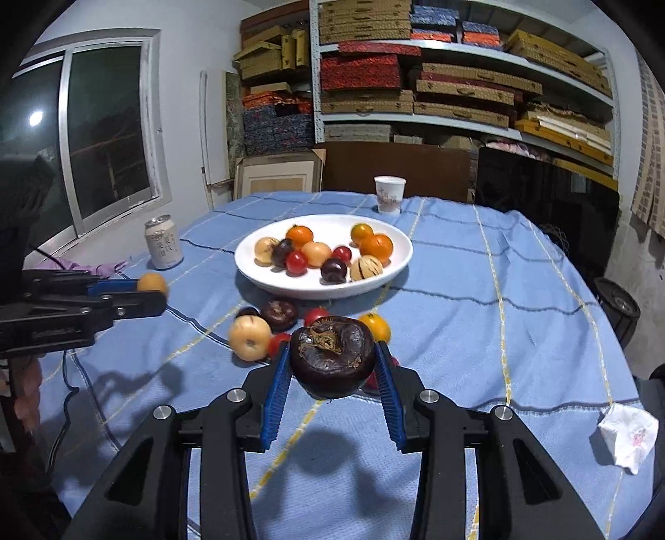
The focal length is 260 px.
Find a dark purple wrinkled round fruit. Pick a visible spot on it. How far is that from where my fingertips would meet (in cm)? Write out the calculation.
Where the fingertips would meet: at (336, 353), depth ≈ 12.9 cm
Dark purple wrinkled round fruit: at (331, 355), depth ≈ 10.8 cm
Ahead = object depth − fingertip depth = 10.8 − 12.9 = -2.1 cm
Right of the fingertips ≈ -0.2 cm
Down from the fingertips ≈ -0.5 cm
Distance = √(ahead² + right² + down²) = √((-2.1)² + (-0.2)² + (-0.5)²) = 2.2 cm
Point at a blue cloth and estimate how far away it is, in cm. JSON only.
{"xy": [343, 482], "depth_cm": 13.3}
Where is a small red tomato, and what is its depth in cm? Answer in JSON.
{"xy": [296, 261], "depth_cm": 33.4}
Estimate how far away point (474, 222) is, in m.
0.547
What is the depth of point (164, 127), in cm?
102.2
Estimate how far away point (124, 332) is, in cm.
25.5
